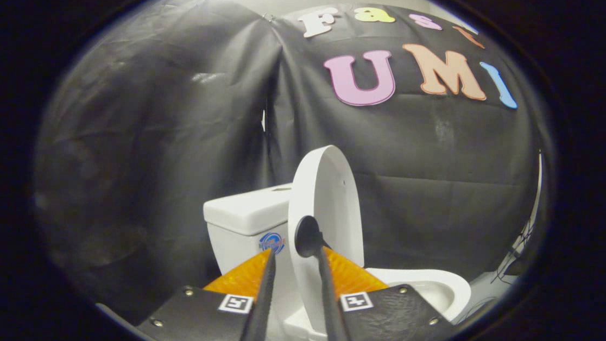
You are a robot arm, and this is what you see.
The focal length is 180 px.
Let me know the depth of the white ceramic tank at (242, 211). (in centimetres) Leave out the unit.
21.5
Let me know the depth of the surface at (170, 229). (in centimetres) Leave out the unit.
39.6
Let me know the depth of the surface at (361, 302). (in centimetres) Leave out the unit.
5.6
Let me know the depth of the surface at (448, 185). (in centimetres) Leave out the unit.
51.6
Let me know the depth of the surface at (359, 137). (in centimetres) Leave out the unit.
70.9
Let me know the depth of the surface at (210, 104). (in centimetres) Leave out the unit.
51.7
